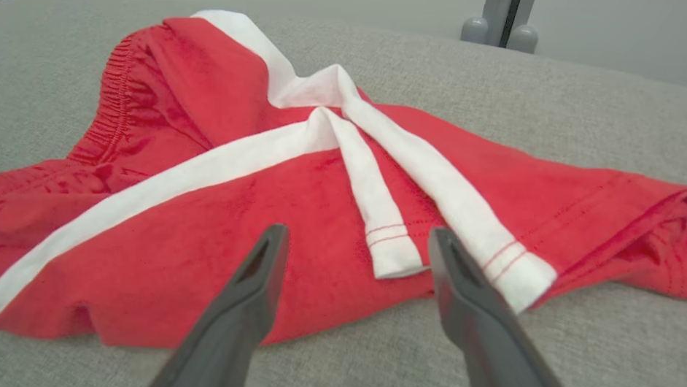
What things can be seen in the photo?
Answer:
Red and white clothing, grey fabric surface, gripper fingers
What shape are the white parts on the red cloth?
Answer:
They are long, narrow strips.
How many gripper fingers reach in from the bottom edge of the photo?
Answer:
Two
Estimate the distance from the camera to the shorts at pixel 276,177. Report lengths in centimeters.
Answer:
approximately 15.8 cm
